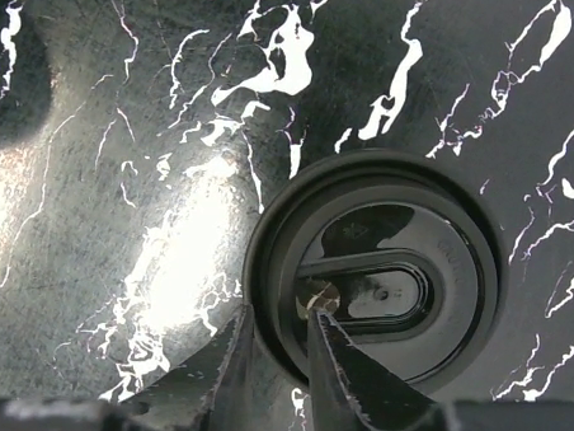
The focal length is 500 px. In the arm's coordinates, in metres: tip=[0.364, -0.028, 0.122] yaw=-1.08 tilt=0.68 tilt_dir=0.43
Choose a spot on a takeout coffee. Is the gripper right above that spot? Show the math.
Takeout coffee: pixel (408, 216)
Going straight down, the gripper lands at: (279, 314)
Gap right in the image ≈ 0.040 m
Gap up in the image ≈ 0.028 m
Image right, in the arm's axes = (cos(yaw), sin(yaw)) = (cos(-1.08), sin(-1.08)) = (0.471, -0.882)
Image up, in the arm's axes = (-sin(yaw), cos(yaw)) = (0.882, 0.471)
Move = gap right × image right + gap up × image up = 0.040 × (0.471, -0.882) + 0.028 × (0.882, 0.471) = (0.044, -0.022) m
Goal = tip + move = (0.364, -0.028) + (0.044, -0.022) = (0.408, -0.050) m
Length of the move = √(0.044² + (-0.022)²) = 0.049 m
Lined up (within 0.02 m)? 0.049 ≥ 0.02, so no
